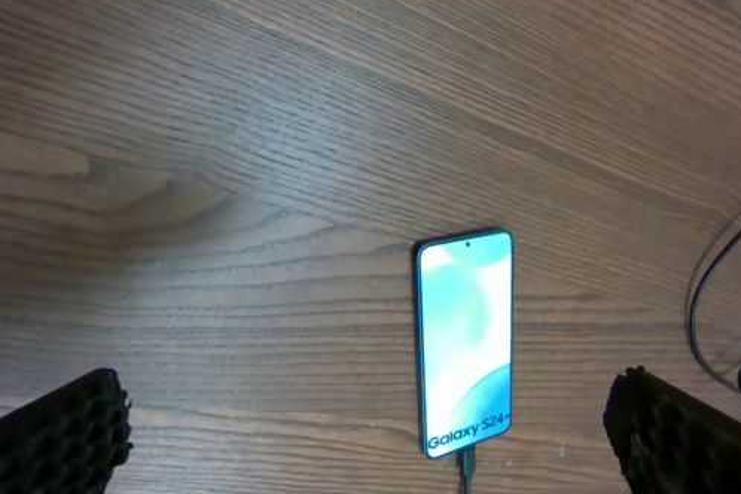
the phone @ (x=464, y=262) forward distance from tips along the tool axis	8 in.
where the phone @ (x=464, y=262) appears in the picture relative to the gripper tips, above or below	Above.
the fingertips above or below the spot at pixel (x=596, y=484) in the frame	Above.
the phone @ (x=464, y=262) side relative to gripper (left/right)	Right.
